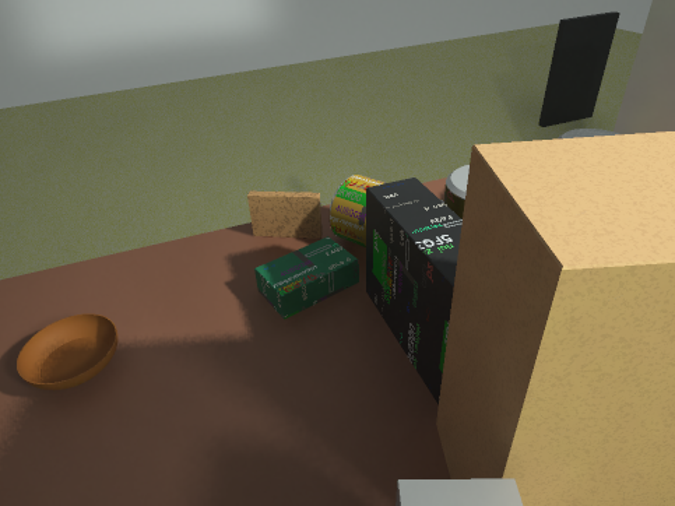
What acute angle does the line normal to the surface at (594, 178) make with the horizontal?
90°.

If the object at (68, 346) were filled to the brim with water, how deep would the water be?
1.8 cm.

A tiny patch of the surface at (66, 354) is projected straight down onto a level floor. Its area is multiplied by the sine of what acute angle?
90°.

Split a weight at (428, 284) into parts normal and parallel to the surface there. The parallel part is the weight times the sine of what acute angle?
90°.

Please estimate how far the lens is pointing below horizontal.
36°.

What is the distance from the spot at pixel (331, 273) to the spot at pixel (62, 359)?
25.4 cm.

